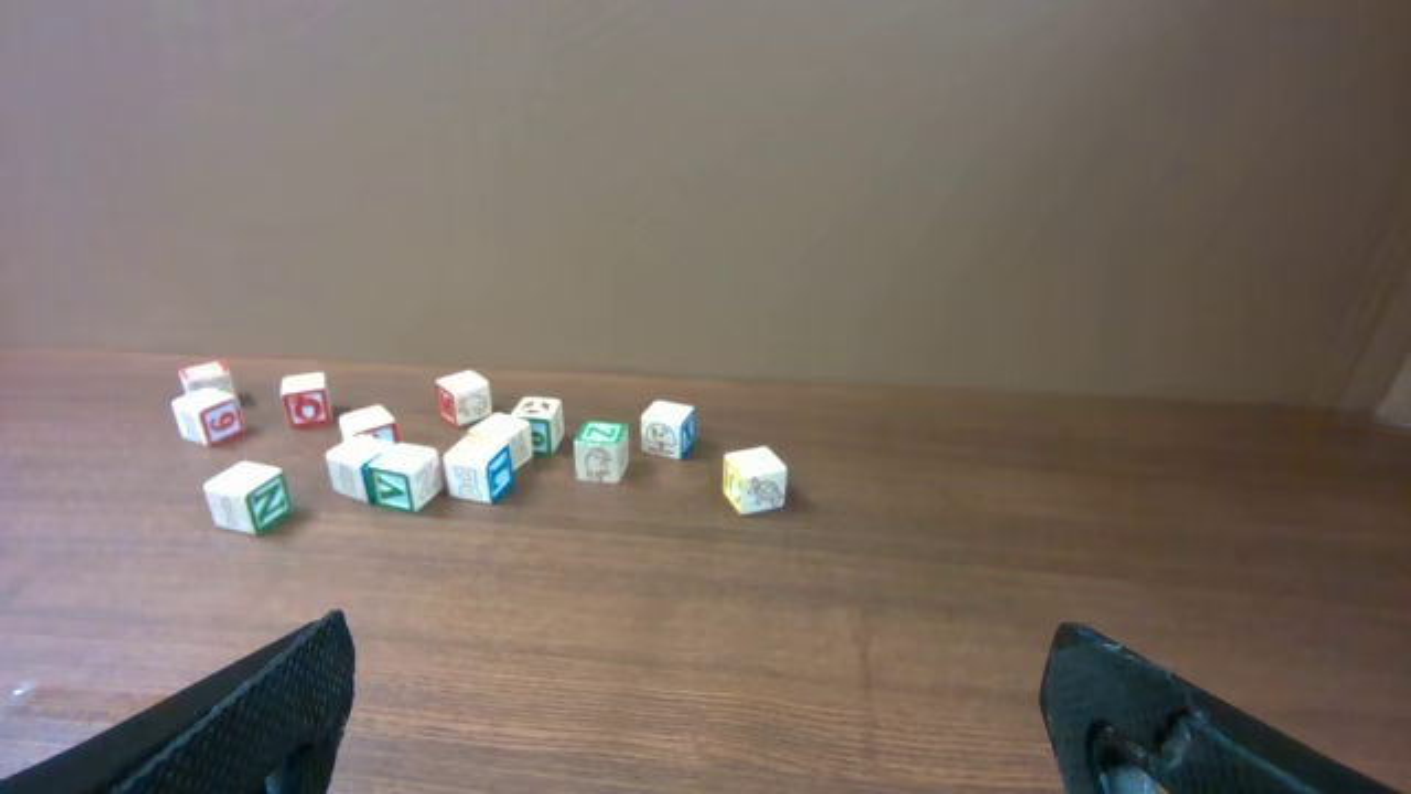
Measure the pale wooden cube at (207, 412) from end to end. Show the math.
True span ≈ 4.1 cm
Opposite edges: (200, 388), (217, 443)
Apparent span = sqrt((217 - 200)^2 + (443 - 388)^2) = 58 px
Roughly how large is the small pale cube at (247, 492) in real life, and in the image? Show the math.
True span ≈ 4.4 cm
Opposite edges: (236, 463), (262, 532)
Apparent span = sqrt((262 - 236)^2 + (532 - 463)^2) = 74 px
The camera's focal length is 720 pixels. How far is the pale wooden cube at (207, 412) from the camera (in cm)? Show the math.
Distance from the camera = focal length * true span / apparent span = 720 * 4.1 / 58 = 50.9 cm
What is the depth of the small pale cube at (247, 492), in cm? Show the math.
Distance from the camera = focal length * true span / apparent span = 720 * 4.4 / 74 = 42.8 cm
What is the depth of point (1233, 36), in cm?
50.1
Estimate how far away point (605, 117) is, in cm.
55.2
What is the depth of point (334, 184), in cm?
58.7
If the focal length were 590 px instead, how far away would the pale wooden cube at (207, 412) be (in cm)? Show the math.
Distance from the camera = focal length * true span / apparent span = 590 * 4.1 / 58 = 41.7 cm
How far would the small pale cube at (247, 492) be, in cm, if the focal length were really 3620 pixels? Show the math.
Distance from the camera = focal length * true span / apparent span = 3620 * 4.4 / 74 = 215.2 cm
